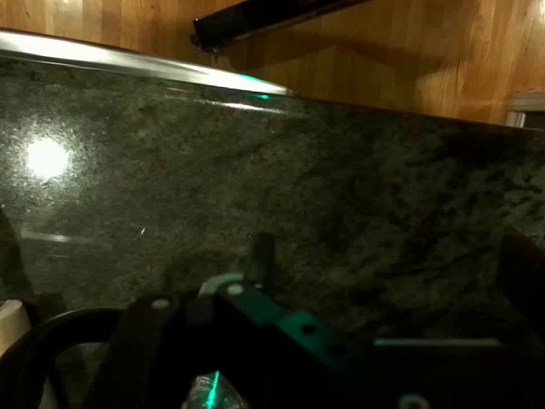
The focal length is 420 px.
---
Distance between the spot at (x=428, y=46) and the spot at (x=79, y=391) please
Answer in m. The distance is about 1.258m.
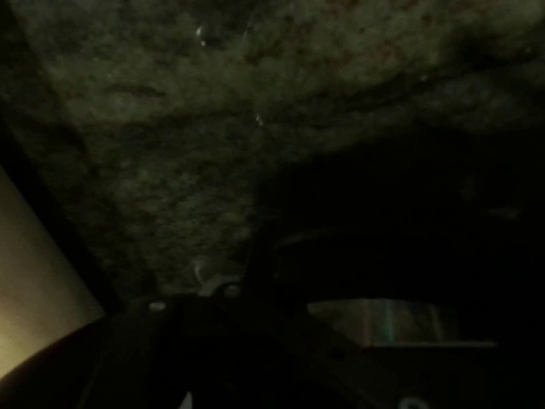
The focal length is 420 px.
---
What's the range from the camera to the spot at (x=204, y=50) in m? Somewhere near 0.141m.
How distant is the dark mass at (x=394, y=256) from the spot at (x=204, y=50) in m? That's roughly 0.095m.
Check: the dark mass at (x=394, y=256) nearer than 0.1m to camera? no
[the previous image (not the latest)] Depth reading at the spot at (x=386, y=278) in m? It's 0.400m away.
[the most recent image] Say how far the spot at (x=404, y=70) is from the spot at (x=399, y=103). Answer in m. It's about 0.012m.
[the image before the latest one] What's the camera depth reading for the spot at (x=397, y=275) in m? It's 0.400m away.
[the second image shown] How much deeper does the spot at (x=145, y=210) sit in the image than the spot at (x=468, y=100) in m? The gap is 0.053m.
